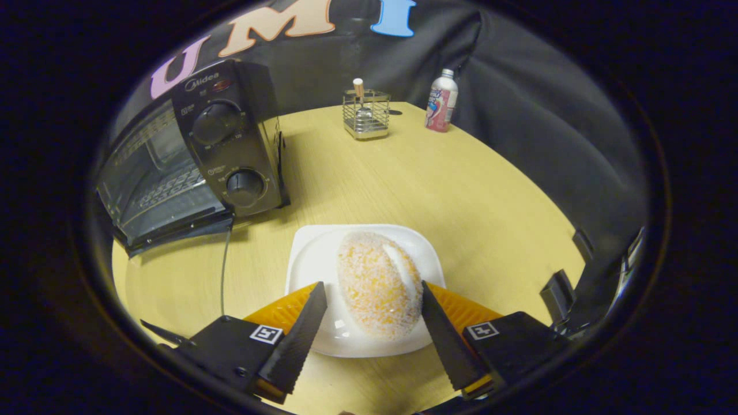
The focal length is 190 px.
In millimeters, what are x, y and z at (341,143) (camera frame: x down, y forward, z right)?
(-145, 311, -56)

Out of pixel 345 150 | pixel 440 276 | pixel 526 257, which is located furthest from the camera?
pixel 345 150

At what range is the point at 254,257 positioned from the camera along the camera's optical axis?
158 mm

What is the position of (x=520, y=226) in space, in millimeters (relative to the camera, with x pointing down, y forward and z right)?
(18, 200, 202)

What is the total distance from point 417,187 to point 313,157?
0.17 metres

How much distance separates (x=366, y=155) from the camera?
286 millimetres

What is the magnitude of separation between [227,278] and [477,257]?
0.844 ft

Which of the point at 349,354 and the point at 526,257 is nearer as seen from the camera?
the point at 349,354

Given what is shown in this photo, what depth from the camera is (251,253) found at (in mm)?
160

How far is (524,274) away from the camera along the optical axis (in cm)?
15.2

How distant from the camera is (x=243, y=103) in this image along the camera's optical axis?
0.08 meters

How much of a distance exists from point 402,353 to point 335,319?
6.1 centimetres

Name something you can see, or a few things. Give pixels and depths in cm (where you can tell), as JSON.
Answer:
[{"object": "toaster oven", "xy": [230, 144], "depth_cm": 10.2}, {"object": "sugared bun", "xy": [377, 282]}, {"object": "white plate", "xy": [314, 259], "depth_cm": 15.8}, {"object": "wire holder", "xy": [365, 115]}, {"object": "bottle", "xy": [441, 101], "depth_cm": 31.0}]

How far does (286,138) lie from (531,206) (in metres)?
0.48

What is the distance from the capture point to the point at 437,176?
25.7cm

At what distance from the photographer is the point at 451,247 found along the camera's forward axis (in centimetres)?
17.8

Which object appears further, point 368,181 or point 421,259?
point 368,181

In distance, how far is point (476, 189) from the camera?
243mm
